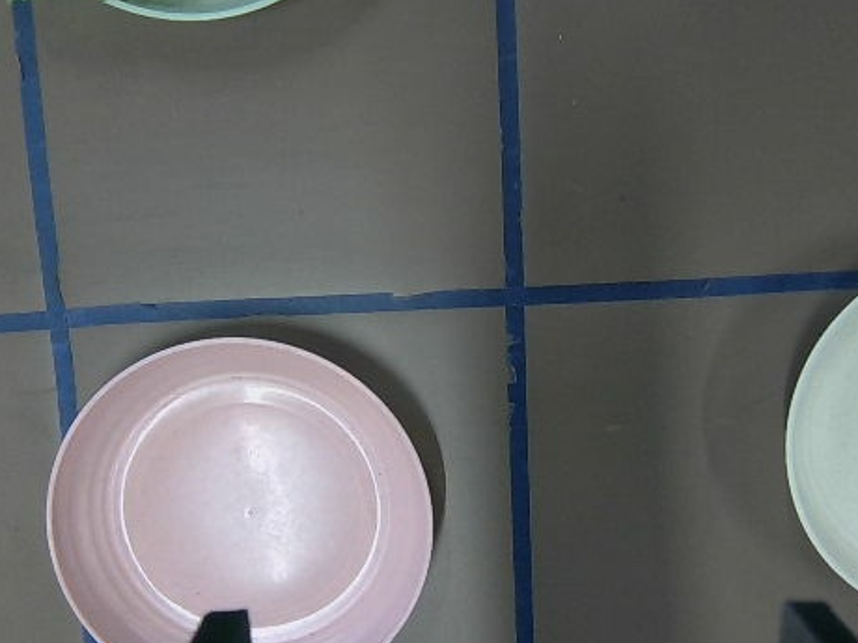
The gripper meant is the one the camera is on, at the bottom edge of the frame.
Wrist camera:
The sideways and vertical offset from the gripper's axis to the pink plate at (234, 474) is 130mm to the left and 66mm down.
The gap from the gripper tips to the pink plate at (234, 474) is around 340mm.
